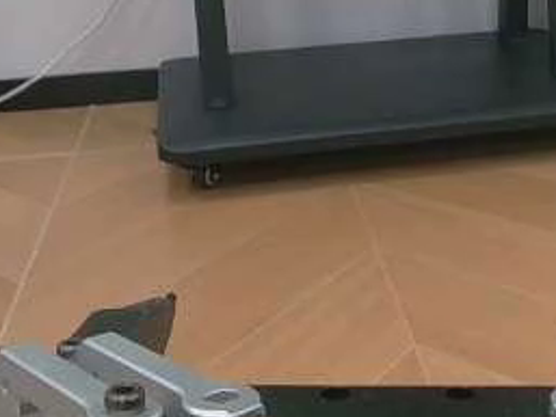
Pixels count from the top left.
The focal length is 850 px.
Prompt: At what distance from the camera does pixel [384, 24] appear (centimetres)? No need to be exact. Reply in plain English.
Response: Pixel [384, 24] lies at roughly 152 cm from the camera.

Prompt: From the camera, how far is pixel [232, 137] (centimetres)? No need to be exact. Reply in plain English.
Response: Relative to the camera, pixel [232, 137] sits at a depth of 111 cm.

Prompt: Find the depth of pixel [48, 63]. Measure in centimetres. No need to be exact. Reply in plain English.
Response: In camera coordinates, pixel [48, 63] has a depth of 151 cm.

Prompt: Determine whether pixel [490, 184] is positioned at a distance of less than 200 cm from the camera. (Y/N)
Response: Y

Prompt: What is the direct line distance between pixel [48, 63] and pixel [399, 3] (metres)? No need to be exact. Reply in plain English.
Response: The estimated distance from pixel [399, 3] to pixel [48, 63] is 0.64 m.

